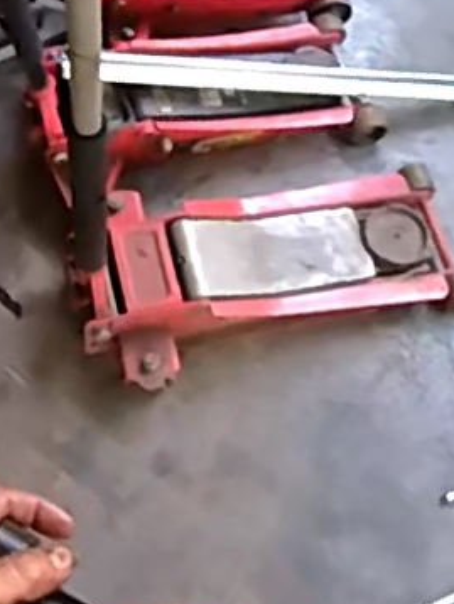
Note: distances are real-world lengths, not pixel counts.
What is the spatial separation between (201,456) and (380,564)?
0.305 meters

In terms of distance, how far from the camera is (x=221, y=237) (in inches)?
59.59

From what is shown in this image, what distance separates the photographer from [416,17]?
183.4 cm

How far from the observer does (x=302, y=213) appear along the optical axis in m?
1.578

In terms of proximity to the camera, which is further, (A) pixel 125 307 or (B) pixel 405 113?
(B) pixel 405 113

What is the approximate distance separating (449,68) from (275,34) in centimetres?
33.8

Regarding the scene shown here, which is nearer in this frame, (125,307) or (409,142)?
(125,307)

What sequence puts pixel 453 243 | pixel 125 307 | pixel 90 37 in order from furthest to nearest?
pixel 453 243 > pixel 125 307 > pixel 90 37

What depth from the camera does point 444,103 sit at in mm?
1763

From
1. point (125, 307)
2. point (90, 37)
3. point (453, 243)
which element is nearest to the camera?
point (90, 37)

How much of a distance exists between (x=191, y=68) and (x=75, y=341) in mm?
507

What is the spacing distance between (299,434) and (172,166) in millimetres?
508

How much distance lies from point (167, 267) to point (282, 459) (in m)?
0.353

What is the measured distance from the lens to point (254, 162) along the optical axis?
1703 mm

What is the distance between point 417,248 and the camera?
63.10 inches

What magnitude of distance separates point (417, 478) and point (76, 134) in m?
0.820

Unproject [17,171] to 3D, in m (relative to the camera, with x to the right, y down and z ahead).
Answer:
(-0.362, -0.226, 1.601)

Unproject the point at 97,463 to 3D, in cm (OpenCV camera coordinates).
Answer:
(-19.8, 24.1, 145.3)

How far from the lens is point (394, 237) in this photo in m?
1.606

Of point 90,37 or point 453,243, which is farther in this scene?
point 453,243

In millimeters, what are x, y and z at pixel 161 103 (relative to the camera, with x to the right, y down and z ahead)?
(-110, -334, 1561)

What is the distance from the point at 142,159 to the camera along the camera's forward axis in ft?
5.297

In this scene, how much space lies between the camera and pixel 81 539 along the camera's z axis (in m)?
1.411
